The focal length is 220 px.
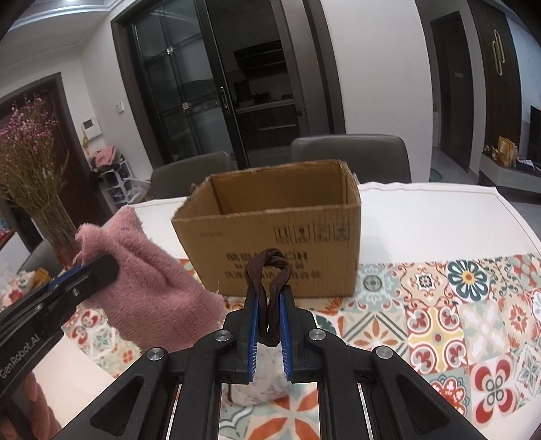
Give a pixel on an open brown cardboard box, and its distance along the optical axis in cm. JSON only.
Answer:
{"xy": [283, 232], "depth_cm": 23.9}

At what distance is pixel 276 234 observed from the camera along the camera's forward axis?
242 millimetres

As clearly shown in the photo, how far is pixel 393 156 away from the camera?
55.5 cm

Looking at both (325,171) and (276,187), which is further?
(276,187)

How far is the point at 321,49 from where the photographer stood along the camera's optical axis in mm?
952

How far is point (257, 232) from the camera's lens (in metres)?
0.245

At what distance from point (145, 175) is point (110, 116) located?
0.693 meters

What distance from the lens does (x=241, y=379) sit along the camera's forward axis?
0.060m

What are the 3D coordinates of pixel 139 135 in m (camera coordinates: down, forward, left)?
(-0.735, 1.531, 1.097)

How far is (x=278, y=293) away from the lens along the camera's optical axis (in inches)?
4.10

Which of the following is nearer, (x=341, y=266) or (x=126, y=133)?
(x=341, y=266)

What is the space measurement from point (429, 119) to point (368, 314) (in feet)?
4.439

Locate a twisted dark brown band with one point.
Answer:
(270, 274)

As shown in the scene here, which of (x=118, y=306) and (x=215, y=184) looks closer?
(x=118, y=306)

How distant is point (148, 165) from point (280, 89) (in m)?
2.375

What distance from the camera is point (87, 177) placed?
149.0 cm

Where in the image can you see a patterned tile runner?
[461, 310]

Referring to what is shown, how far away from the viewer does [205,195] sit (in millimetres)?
360

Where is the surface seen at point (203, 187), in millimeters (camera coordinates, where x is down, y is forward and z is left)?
(-56, 355, 111)

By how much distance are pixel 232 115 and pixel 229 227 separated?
1394 millimetres
